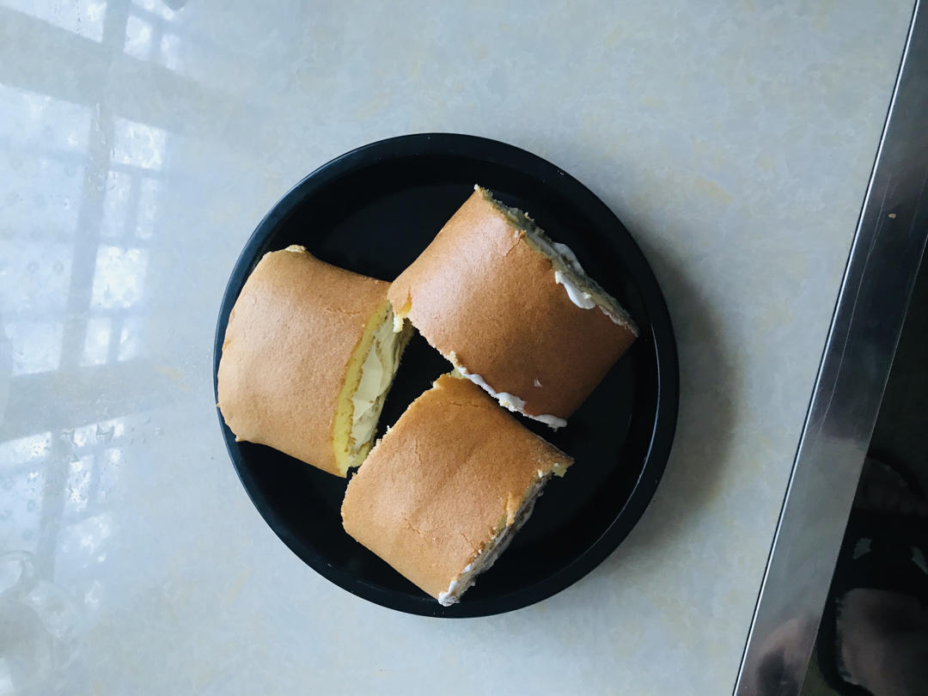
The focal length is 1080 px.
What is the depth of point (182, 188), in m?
0.517
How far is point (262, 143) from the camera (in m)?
0.505
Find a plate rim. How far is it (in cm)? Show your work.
Position in the image: (654, 322)
Edge pixels: (387, 140), (565, 586)
Size in pixels = sqrt((565 - 387)**2 + (586 - 140)**2) = 480 px
Physical size ~ 20.1 cm
Distance from the camera = focal length * physical size / size in pixels = 1080 * 20.1 / 480 = 45.2 cm
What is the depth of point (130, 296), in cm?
52.8
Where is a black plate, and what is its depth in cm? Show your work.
Position in the image: (600, 434)
Edge pixels: (392, 141), (552, 594)
Size in pixels = sqrt((552 - 392)**2 + (594 - 141)**2) = 480 px
Physical size ~ 20.8 cm
Distance from the camera = focal length * physical size / size in pixels = 1080 * 20.8 / 480 = 46.8 cm
